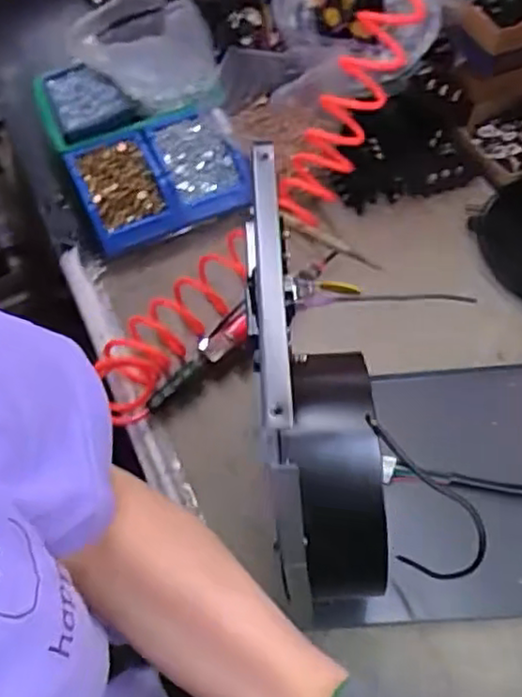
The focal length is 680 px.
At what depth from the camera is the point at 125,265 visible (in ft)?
2.888

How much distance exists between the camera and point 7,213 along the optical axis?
1318 mm

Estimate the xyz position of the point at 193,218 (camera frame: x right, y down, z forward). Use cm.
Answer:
(-8.7, -16.9, 87.6)

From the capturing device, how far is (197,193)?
88.8 cm

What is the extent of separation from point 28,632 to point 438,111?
33.74 inches

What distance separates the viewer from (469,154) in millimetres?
908

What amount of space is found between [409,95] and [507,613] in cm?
68.3

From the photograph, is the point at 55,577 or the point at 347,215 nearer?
the point at 55,577

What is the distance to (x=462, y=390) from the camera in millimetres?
747

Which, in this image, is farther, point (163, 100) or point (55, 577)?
point (163, 100)

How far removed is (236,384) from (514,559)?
13.58 inches

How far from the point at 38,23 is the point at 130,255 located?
1.845ft

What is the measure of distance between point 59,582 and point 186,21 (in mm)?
832

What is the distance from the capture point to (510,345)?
30.43 inches

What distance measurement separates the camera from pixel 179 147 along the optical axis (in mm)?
911

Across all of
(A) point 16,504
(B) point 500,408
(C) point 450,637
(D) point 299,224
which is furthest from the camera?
(D) point 299,224

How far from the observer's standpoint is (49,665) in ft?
0.961

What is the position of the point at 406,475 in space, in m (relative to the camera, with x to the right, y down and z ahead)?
(0.149, 0.130, 0.690)

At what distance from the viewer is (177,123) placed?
91.0 cm

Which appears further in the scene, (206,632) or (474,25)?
(474,25)

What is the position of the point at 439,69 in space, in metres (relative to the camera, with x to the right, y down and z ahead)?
(0.251, -0.390, 0.938)

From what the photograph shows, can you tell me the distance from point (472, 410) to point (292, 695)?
0.453 metres

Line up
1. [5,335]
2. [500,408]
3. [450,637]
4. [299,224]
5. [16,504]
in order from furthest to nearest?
[299,224] > [500,408] > [450,637] > [5,335] > [16,504]
